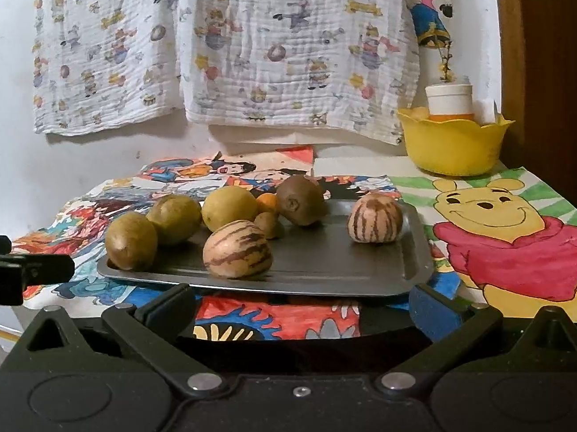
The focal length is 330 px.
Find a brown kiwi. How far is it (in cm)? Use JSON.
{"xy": [299, 196], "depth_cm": 34.9}
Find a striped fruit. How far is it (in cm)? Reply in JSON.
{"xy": [235, 252], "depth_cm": 23.3}
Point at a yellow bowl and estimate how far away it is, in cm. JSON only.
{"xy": [459, 148], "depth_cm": 46.6}
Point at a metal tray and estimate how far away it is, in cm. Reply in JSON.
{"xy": [316, 260], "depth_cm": 29.5}
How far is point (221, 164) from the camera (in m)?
0.671
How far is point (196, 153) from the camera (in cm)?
71.3
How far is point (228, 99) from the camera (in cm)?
61.6
